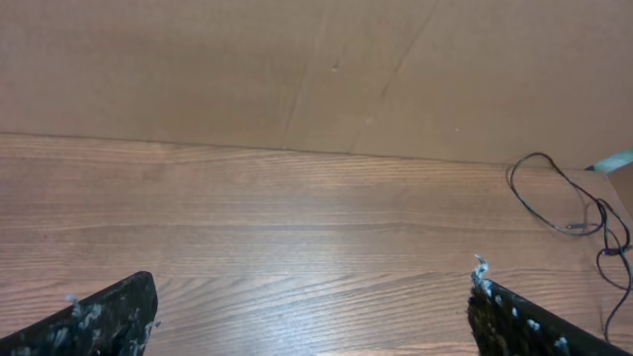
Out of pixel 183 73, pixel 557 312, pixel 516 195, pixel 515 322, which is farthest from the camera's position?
pixel 516 195

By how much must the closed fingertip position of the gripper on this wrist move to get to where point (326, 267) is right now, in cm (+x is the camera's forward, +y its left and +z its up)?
(47.6, -1.7, -12.4)

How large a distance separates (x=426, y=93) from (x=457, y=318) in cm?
40.8

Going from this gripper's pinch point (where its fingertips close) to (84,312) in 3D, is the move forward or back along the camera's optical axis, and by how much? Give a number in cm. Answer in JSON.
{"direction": "back", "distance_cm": 2.8}

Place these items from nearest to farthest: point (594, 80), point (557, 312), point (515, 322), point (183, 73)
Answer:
point (515, 322) < point (183, 73) < point (594, 80) < point (557, 312)

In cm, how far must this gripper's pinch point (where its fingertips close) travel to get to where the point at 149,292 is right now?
4.8

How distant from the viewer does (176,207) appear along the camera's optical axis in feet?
1.841

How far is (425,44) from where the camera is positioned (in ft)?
1.529

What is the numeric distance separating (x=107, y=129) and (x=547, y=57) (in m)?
0.749

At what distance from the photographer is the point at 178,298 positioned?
19.47 inches

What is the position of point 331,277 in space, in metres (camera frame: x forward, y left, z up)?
(0.564, -0.025, -0.173)

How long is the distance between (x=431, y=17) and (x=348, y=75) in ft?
0.464

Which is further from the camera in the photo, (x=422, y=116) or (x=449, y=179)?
(x=449, y=179)

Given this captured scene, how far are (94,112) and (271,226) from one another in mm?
354

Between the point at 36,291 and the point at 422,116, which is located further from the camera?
the point at 422,116

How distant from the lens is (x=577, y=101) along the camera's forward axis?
60.4cm

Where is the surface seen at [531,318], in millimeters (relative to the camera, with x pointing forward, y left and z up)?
(70, -47, -31)

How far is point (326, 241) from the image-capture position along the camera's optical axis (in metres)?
0.594

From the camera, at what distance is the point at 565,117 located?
2.111ft

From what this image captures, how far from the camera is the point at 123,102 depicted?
1.704 ft

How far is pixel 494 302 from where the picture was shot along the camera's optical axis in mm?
84

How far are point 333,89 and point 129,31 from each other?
0.980ft

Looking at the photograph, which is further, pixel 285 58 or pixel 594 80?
pixel 594 80

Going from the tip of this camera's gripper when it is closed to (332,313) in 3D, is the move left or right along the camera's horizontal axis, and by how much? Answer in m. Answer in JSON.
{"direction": "right", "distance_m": 0.026}

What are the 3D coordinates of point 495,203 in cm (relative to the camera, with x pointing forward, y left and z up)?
(73.1, -40.6, -5.7)

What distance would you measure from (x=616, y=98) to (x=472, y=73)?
32.5 centimetres

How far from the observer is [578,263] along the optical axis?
70.3 centimetres
